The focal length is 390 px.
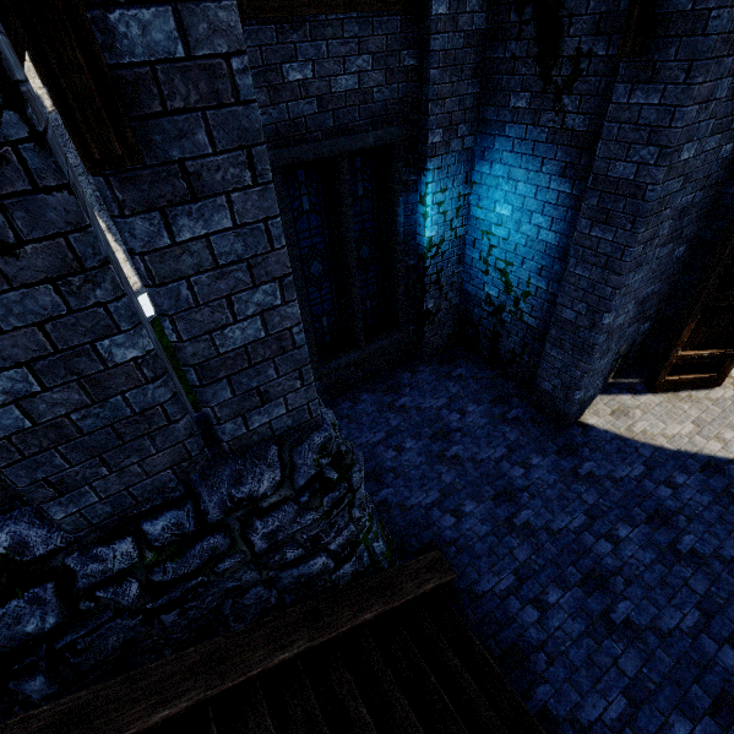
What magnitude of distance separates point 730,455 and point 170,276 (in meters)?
8.45

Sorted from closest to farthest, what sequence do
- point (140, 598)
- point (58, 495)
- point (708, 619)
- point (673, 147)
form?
point (58, 495), point (140, 598), point (673, 147), point (708, 619)

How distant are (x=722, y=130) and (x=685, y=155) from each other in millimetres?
1529

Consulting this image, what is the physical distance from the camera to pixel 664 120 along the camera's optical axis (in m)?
4.13

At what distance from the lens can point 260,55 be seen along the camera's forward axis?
14.8 ft

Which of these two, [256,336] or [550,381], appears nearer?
[256,336]

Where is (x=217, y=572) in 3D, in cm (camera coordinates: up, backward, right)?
(-167, -318, -121)

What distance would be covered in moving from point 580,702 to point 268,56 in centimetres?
801

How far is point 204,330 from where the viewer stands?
7.79 feet

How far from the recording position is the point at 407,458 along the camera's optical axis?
681 centimetres

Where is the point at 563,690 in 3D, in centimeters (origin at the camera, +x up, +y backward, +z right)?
(-354, -434, 215)

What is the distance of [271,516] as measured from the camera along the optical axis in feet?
10.7

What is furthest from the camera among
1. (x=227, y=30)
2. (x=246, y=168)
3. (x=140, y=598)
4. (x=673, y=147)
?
(x=673, y=147)

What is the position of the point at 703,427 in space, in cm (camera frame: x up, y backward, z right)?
(-105, -691, 589)

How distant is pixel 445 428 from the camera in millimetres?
7274

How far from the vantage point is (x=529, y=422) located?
7253 millimetres

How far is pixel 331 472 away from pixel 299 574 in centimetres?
108

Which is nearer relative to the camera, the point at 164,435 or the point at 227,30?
the point at 227,30

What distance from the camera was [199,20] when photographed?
5.38 feet

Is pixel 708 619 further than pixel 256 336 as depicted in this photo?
Yes

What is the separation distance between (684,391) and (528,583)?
17.1 feet

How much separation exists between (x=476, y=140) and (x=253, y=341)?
5957 millimetres

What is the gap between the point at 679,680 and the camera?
14.3 ft
